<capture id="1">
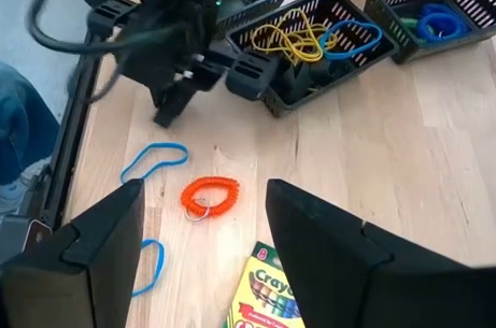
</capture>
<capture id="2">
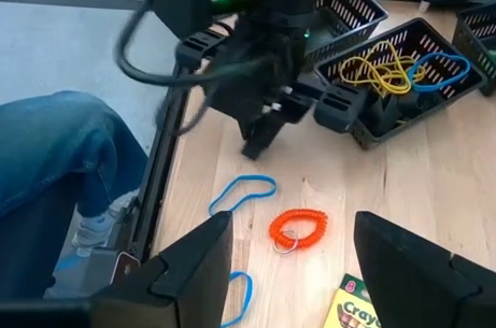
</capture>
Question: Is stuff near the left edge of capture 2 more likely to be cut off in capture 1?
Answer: yes

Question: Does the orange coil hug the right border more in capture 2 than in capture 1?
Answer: yes

